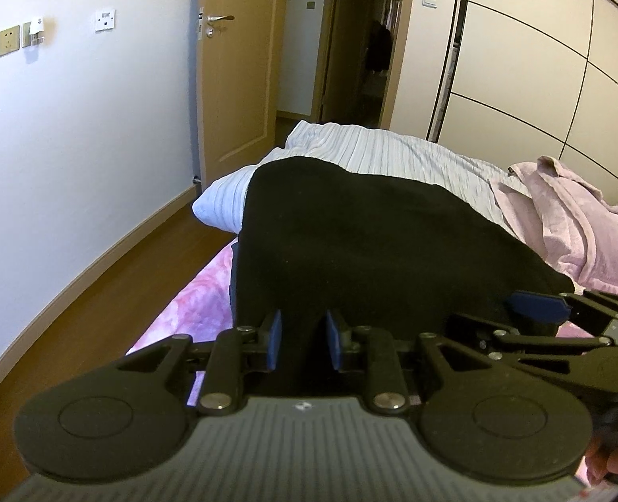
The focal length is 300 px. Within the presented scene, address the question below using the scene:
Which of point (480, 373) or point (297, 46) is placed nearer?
point (480, 373)

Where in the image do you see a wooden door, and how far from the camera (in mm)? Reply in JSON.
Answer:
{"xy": [232, 83], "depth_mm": 1375}

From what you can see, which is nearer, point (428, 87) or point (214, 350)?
point (214, 350)

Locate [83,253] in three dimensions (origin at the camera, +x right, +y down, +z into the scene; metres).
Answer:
(-0.916, 0.015, 0.961)

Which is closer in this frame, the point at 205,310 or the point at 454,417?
the point at 454,417

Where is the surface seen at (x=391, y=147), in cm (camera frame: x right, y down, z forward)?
(22.7, -28.4, 76.6)

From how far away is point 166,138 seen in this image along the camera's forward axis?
118.2cm

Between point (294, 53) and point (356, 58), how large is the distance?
0.910 m

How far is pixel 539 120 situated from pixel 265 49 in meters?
1.737

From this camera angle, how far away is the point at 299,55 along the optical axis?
2564 mm

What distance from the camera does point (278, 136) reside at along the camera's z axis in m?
2.525

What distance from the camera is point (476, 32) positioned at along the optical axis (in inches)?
46.25

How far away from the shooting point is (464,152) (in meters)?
1.619

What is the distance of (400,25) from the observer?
52.63 inches

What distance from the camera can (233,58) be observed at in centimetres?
127.8

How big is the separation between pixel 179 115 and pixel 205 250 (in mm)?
659

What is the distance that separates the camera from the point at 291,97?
2.875 metres

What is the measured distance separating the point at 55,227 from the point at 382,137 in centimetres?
116.1

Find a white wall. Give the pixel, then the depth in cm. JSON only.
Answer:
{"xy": [93, 150], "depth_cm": 82.8}
